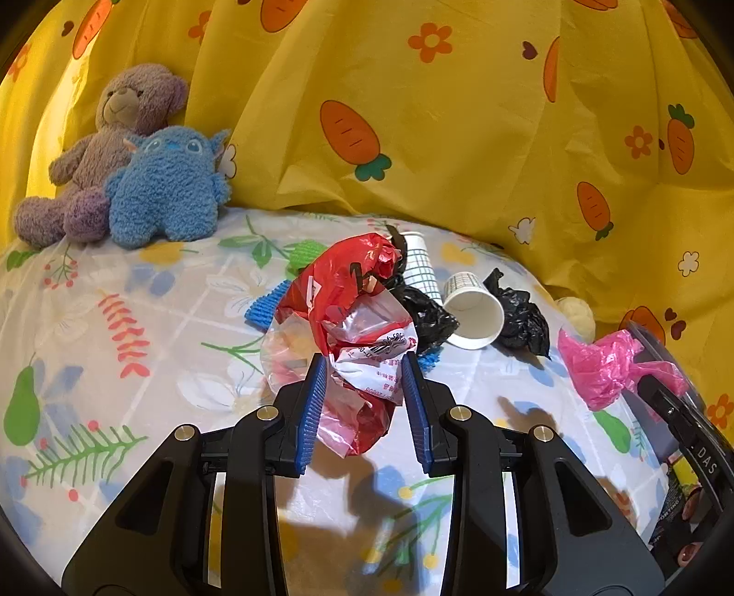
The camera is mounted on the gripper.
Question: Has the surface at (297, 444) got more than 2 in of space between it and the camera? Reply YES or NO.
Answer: YES

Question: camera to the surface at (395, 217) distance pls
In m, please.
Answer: around 0.496 m

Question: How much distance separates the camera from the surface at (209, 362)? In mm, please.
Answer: around 193 mm

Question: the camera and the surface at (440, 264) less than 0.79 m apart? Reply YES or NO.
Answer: YES

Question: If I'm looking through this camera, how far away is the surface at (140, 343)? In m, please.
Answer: around 0.179 m

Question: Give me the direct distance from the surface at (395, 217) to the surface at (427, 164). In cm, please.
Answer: around 11.5 cm

